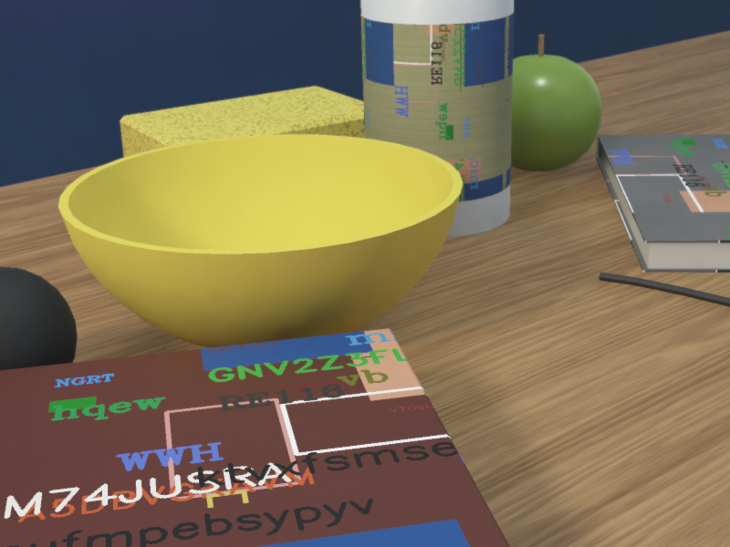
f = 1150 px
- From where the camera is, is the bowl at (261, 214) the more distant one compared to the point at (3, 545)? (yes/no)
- yes
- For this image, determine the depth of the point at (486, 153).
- ~47 centimeters
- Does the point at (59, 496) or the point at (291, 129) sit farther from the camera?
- the point at (291, 129)
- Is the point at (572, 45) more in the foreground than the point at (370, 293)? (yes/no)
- no
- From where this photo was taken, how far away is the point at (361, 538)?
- ~23 centimeters
